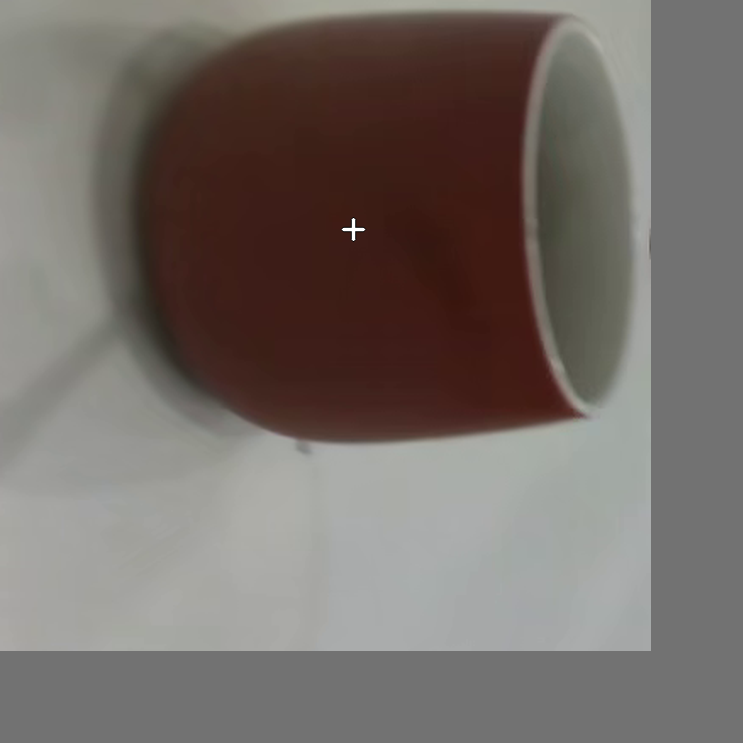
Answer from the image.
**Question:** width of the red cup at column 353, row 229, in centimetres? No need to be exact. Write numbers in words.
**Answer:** Eleven centimetres.

